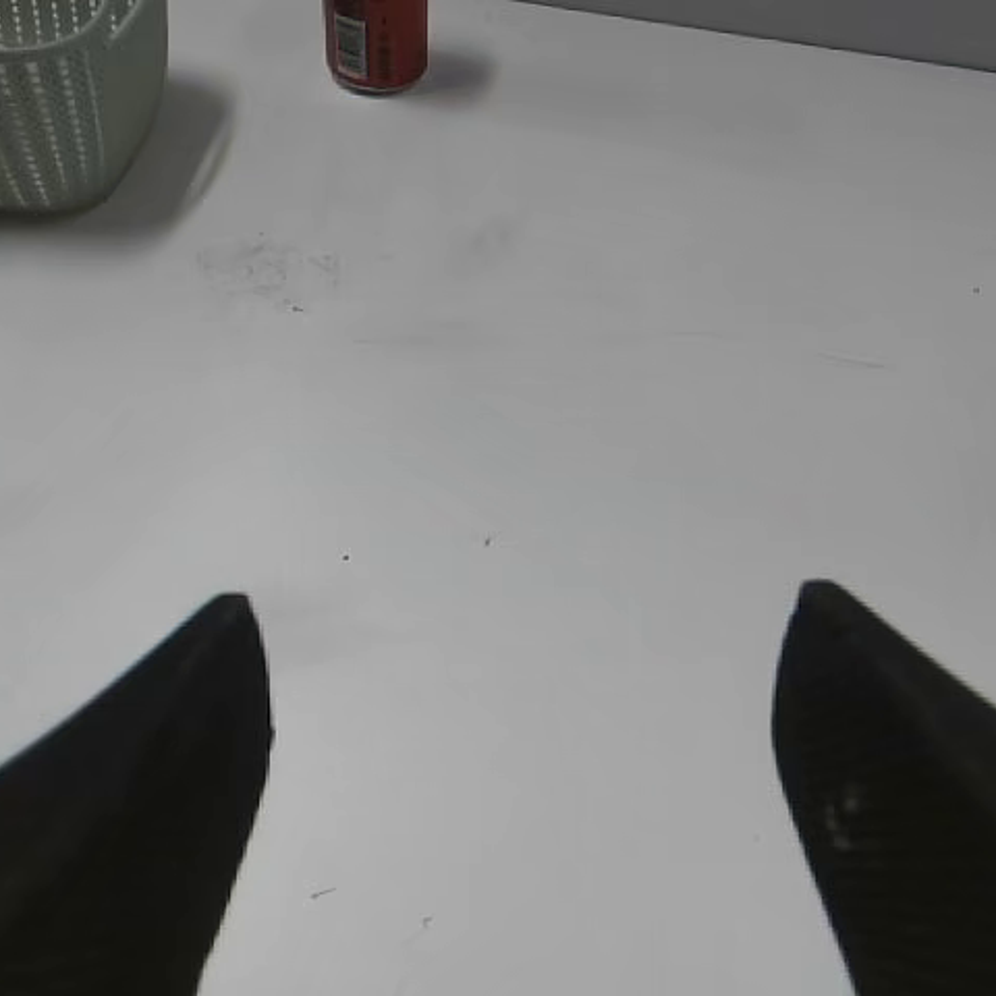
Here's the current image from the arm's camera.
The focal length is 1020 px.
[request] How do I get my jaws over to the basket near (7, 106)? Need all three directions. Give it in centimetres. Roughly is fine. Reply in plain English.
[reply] Approximately 20 cm left, 3 cm up and 33 cm forward.
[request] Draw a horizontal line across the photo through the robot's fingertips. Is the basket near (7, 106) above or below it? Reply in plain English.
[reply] In the photo, the basket near (7, 106) is above the robot's fingertips.
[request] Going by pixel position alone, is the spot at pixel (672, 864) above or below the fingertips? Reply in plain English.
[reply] The spot at pixel (672, 864) appears below the fingertips in the photo.
